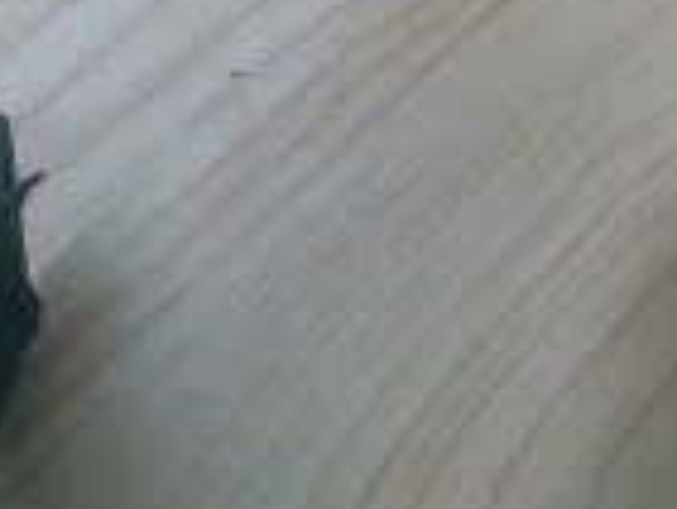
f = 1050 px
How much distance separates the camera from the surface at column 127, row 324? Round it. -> 4 inches
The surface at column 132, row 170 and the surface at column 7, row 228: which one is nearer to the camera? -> the surface at column 7, row 228
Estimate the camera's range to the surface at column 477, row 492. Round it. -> 4 inches
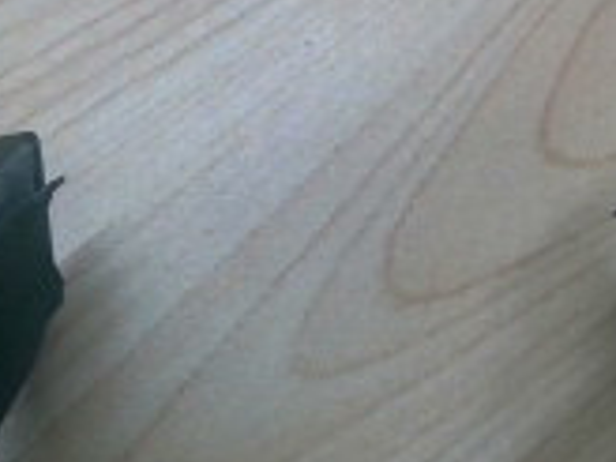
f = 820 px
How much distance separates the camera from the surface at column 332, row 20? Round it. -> 5 inches
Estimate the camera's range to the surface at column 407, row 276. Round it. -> 4 inches
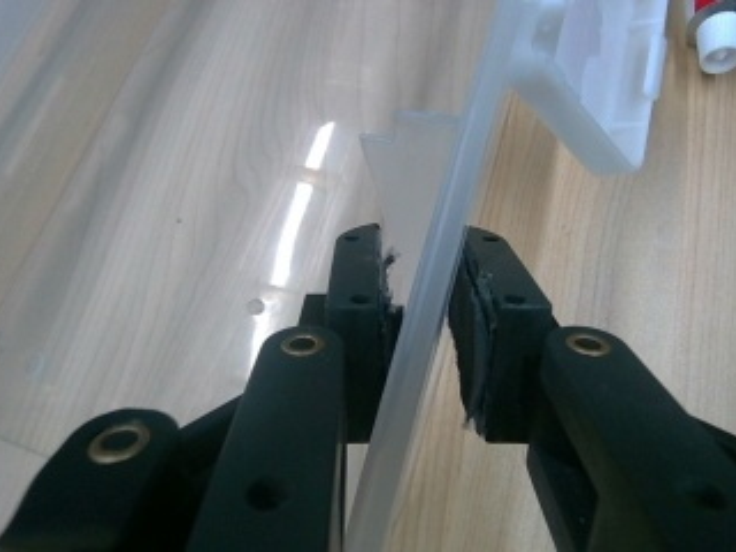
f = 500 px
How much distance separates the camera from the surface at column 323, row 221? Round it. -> 8 inches
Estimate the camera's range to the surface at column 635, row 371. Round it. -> 3 inches
